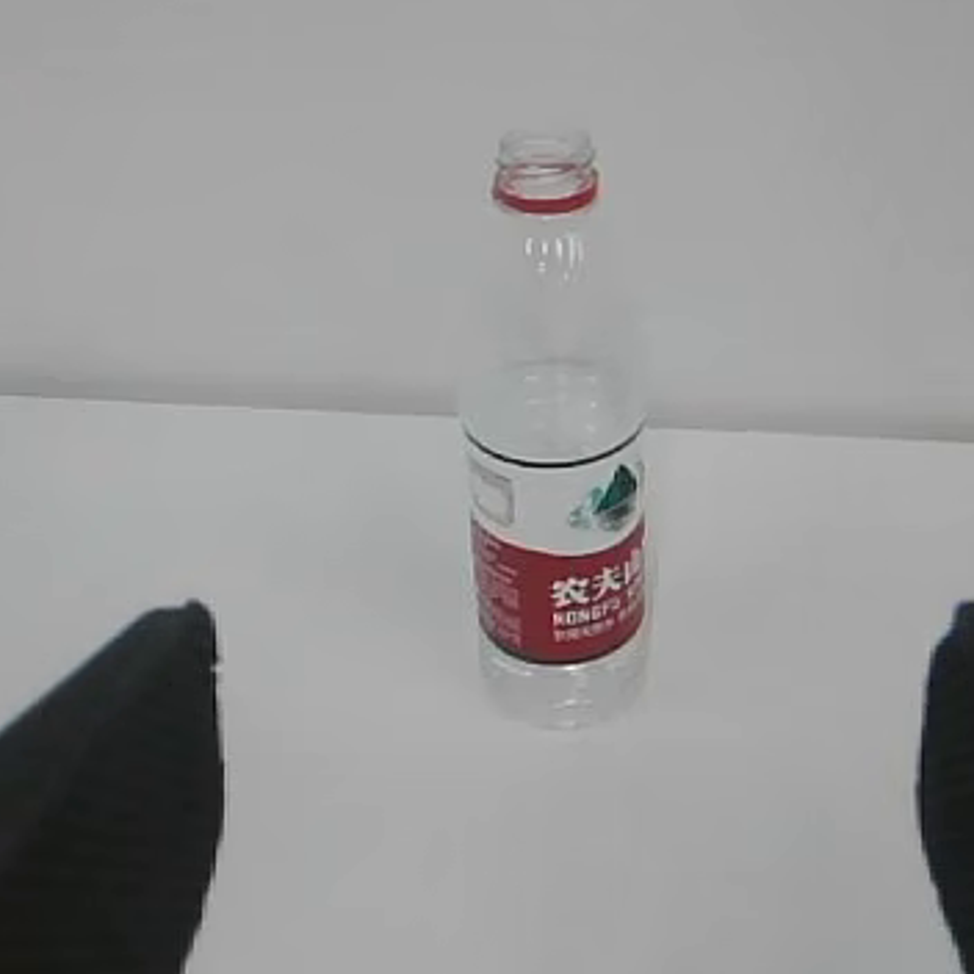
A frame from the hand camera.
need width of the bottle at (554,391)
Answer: about 5.8 cm
